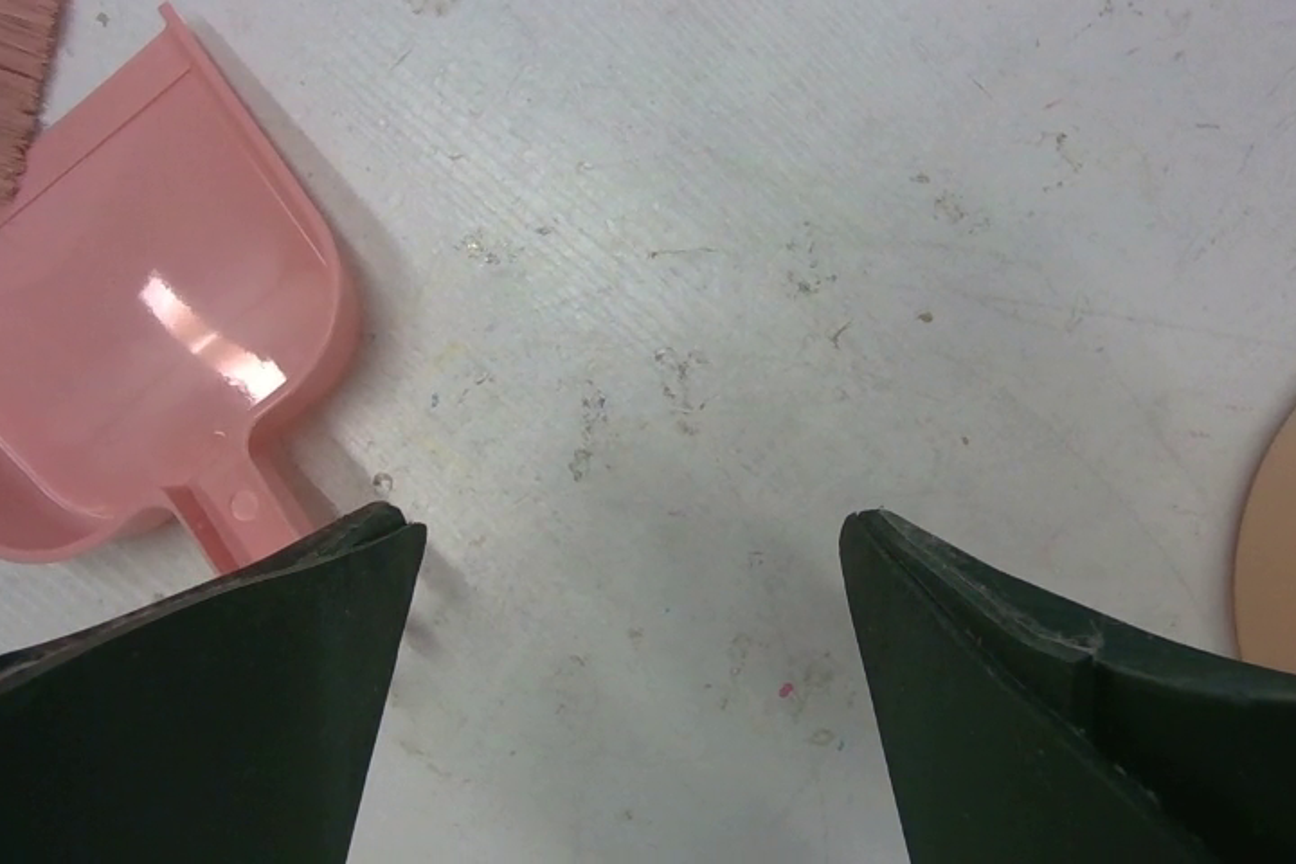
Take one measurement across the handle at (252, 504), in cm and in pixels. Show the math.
Physical size ~ 2.8 cm
Endpoints: (194, 535), (286, 487)
Size in the image = sqrt((286 - 194)**2 + (535 - 487)**2) = 104 px
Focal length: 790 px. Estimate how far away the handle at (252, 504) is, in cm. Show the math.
Depth = focal length * physical size / size in the image = 790 * 2.8 / 104 = 21.3 cm
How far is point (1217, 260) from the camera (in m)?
0.26
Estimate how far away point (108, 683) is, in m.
0.07
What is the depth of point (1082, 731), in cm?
7.0
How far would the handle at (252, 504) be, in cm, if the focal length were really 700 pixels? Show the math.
Depth = focal length * physical size / size in the image = 700 * 2.8 / 104 = 18.8 cm
